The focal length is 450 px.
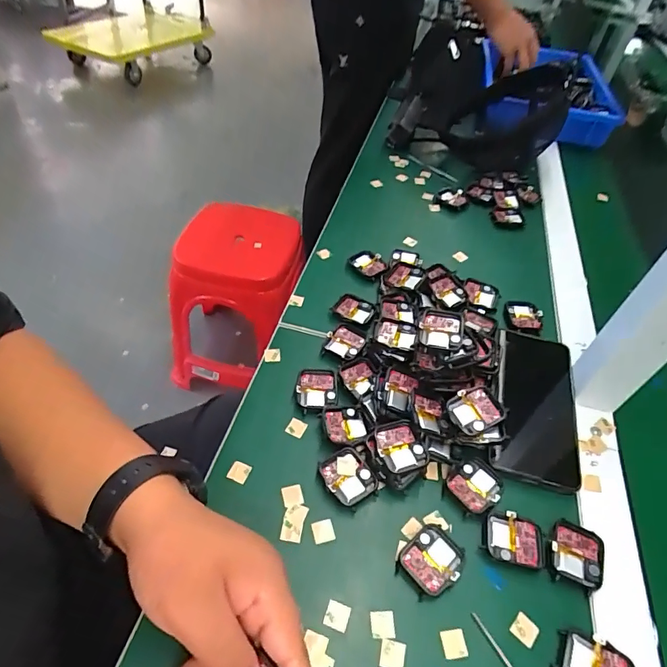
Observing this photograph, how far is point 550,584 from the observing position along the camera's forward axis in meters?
0.322

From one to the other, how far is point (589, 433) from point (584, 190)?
0.800m

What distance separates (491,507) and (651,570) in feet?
1.703

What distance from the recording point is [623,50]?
73.01 inches

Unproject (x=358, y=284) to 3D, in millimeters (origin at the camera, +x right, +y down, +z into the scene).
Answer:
(30, -57, 524)

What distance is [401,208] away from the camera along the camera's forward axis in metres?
0.666

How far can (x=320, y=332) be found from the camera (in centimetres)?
46.8

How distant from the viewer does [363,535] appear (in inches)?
13.35

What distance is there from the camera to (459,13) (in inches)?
41.08

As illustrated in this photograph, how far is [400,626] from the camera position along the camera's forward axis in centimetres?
30.1

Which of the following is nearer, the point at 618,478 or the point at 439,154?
the point at 618,478

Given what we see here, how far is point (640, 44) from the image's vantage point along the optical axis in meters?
1.764

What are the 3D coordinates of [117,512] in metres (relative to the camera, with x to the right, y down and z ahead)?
(-0.134, 0.111, 0.276)

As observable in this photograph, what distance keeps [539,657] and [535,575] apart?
0.050 m

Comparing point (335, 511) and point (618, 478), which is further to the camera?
point (618, 478)

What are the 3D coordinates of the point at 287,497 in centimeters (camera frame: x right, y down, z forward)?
(-3.6, 13.0, 35.3)

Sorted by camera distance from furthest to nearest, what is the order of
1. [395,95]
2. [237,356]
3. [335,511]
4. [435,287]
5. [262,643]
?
[237,356], [395,95], [435,287], [335,511], [262,643]

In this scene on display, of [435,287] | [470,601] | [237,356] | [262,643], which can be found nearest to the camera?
[262,643]

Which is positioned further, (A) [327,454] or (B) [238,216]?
(B) [238,216]

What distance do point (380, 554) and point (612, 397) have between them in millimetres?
260

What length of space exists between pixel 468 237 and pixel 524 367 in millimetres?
192

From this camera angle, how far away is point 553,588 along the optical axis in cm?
32.0

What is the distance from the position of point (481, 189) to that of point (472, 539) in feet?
1.713
